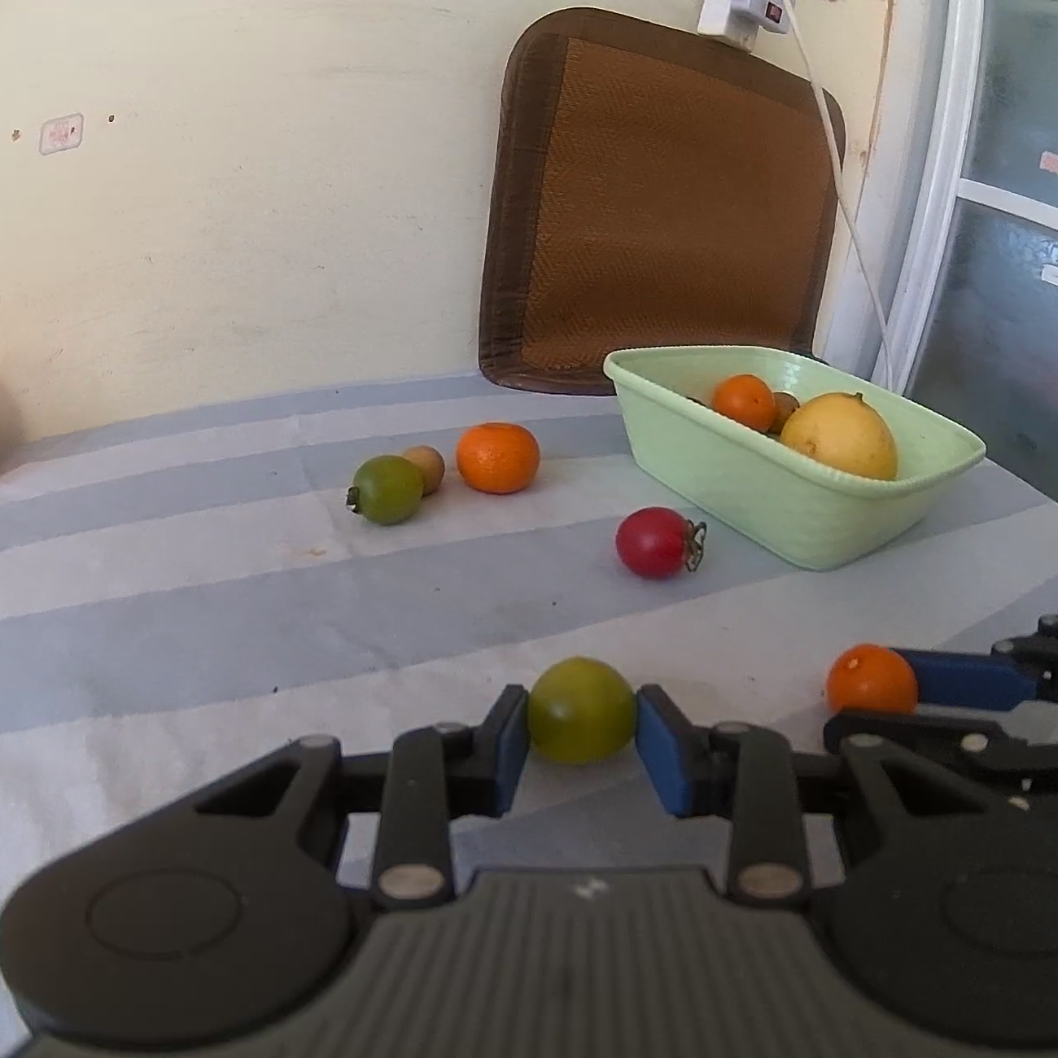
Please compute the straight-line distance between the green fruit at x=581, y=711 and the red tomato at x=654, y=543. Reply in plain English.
Around 9.6 centimeters.
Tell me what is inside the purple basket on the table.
The basket is pale green, not purple, and it holds several round fruits, including an orange one and a yellow one.
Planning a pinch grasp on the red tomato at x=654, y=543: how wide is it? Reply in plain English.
That'd be about 3.4 centimeters.
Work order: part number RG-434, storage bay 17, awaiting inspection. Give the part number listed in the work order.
The part number listed is RG-434.
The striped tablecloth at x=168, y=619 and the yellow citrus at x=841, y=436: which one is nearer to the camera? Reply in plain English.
The striped tablecloth sits closer.
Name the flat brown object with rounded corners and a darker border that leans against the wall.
A woven seat cushion or mat
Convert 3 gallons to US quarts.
3 US gallons is equal to 12 US quarts.
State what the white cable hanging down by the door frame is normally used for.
It is normally used to carry electrical power to a device.
